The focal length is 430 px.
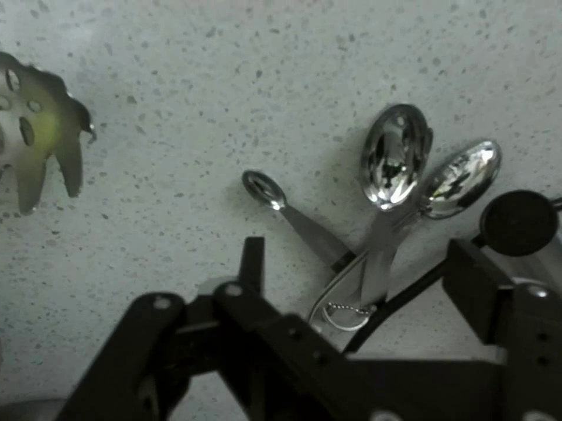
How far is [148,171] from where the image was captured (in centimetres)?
18.7

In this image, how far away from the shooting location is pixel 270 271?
23.1 cm

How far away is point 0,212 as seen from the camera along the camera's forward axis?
7.35 inches

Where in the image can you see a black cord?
(407, 296)

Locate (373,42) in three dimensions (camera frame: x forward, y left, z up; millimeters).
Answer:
(173, -37, 68)

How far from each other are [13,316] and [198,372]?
0.157 meters

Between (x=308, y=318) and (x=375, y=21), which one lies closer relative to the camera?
(x=375, y=21)

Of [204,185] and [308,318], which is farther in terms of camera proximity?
[308,318]

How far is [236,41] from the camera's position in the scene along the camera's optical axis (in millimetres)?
165

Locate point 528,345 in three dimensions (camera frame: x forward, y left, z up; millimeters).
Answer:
(91, -52, -29)

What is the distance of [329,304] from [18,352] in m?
0.176

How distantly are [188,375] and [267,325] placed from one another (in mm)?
35

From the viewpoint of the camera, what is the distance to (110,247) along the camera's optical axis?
0.676 ft

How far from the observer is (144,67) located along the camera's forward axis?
0.163 m

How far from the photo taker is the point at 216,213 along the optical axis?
20.4 cm

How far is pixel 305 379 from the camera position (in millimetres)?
81

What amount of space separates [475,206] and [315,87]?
0.112 meters

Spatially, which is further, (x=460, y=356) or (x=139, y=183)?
(x=460, y=356)
